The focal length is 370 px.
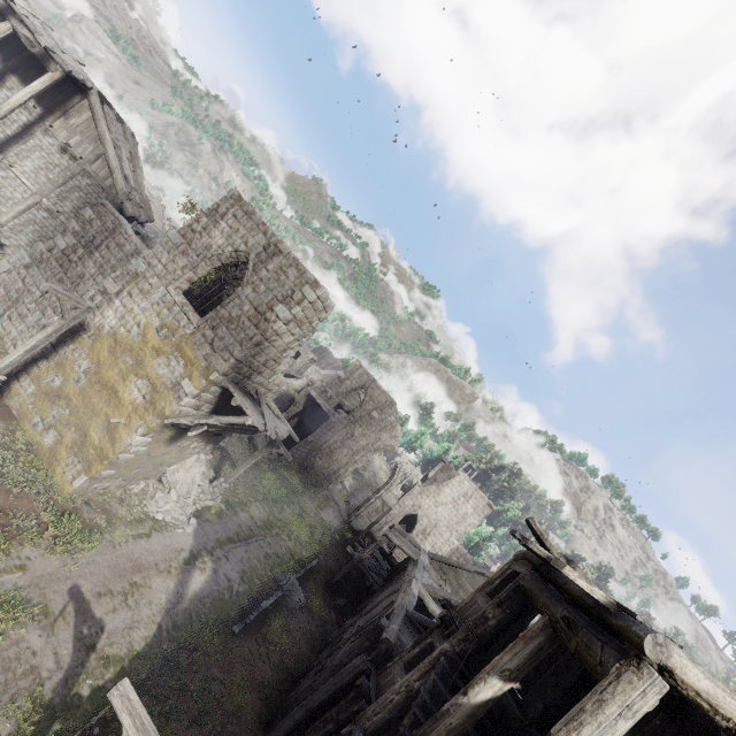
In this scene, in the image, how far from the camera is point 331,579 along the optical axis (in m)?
22.6

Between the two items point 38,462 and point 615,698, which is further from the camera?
point 38,462

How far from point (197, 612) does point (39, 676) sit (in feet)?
17.7

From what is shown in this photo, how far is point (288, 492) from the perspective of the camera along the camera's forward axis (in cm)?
2786

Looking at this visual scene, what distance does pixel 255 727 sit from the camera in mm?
12133

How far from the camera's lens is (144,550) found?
1331 cm

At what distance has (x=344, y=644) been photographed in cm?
1495

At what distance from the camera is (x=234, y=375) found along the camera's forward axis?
13875 mm

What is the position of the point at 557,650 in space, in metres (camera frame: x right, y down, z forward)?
(5.08, 7.58, 9.88)

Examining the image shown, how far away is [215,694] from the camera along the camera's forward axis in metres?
11.8

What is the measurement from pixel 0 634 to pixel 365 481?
142 feet

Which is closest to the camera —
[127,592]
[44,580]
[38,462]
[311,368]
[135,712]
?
[135,712]

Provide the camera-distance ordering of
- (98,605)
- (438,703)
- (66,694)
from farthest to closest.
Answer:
1. (98,605)
2. (66,694)
3. (438,703)

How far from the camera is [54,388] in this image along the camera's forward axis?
13.3 meters

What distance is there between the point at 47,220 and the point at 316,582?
25687 mm

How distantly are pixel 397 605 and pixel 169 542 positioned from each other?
915cm

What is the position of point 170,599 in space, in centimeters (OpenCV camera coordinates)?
(-683, 802, 1274)

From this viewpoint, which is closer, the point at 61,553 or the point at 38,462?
the point at 61,553

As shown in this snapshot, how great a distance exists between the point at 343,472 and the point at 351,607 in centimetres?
1330

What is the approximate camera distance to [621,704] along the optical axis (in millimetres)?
4234

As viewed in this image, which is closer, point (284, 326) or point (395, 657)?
point (395, 657)

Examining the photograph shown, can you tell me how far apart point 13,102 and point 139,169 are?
785 cm

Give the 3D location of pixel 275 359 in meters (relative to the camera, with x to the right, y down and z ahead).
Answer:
(-3.83, -0.36, 15.23)
